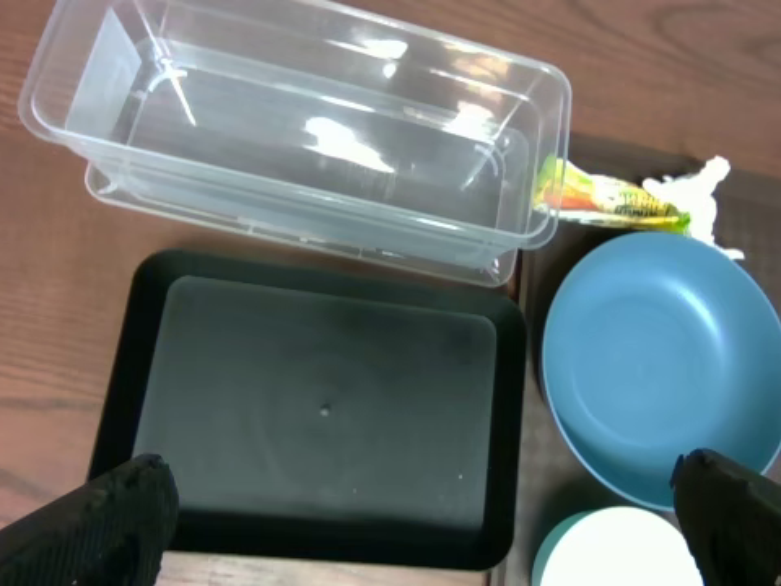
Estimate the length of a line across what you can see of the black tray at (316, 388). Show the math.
Physical size ≈ 28.7 cm
Edges: (110, 391), (518, 445)
Apparent size = √((518 - 110)² + (445 - 391)²) = 412 px
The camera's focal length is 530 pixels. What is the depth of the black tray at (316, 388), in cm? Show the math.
Distance from the camera = focal length × physical size / apparent size = 530 × 28.7 / 412 = 36.9 cm
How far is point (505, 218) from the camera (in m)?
0.423
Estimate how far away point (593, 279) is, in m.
0.413
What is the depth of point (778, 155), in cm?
50.1
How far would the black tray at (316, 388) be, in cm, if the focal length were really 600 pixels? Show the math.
Distance from the camera = focal length × physical size / apparent size = 600 × 28.7 / 412 = 41.8 cm
